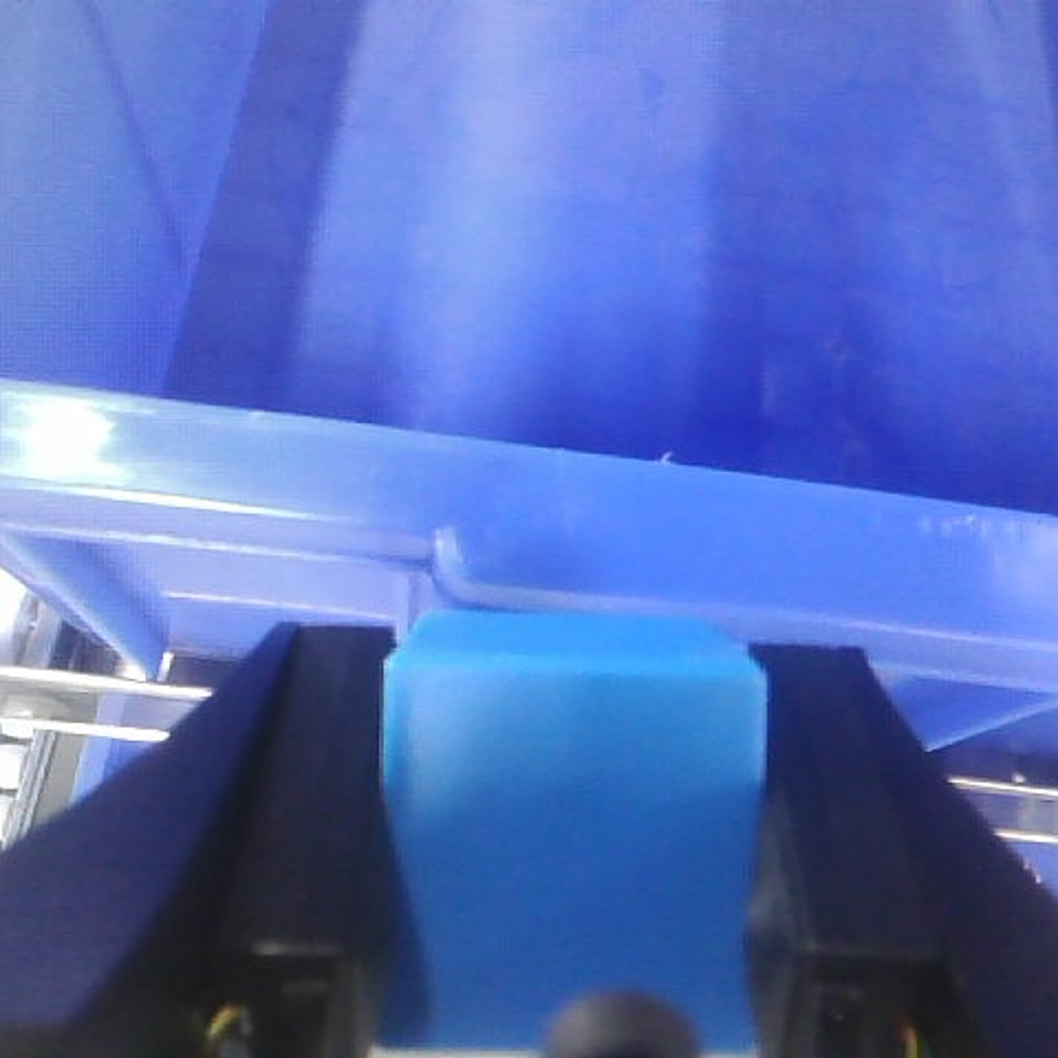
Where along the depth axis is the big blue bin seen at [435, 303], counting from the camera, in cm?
36.6 cm
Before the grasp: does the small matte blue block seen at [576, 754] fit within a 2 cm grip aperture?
No
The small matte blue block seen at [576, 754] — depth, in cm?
9.5 cm
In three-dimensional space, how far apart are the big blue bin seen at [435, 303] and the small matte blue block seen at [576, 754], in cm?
28.6 cm
